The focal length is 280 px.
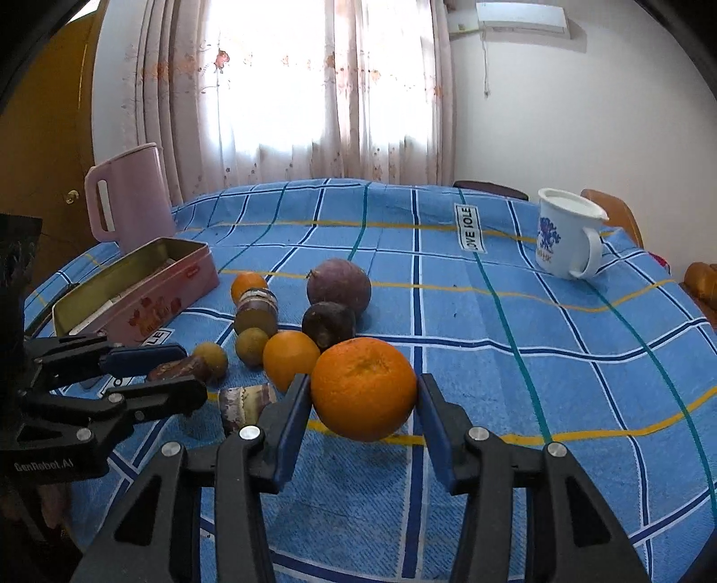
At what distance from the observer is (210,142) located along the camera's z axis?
87.2 cm

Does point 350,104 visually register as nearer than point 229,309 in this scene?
No

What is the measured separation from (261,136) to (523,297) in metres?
1.317

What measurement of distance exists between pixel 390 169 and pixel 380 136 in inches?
10.02

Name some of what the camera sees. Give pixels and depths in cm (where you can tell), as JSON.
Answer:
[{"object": "white mug", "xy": [567, 239], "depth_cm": 24.9}, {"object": "pink pitcher", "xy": [128, 197]}]

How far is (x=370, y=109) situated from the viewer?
1358 mm

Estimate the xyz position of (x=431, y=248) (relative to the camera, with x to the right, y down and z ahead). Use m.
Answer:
(0.089, -0.076, 0.335)

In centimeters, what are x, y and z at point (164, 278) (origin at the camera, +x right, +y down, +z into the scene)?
(-18.7, -2.9, 21.2)

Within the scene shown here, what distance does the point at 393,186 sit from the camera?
40.5cm

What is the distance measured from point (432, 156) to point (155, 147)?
6.691 ft

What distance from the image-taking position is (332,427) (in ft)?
0.346

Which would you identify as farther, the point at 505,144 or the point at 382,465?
the point at 505,144

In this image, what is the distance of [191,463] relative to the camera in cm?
6.1

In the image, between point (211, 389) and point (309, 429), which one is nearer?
point (309, 429)

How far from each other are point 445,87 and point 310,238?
91.47 inches

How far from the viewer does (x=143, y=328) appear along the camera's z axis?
0.647ft

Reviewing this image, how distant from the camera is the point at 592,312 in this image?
0.214 meters

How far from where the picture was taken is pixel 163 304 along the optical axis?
216mm
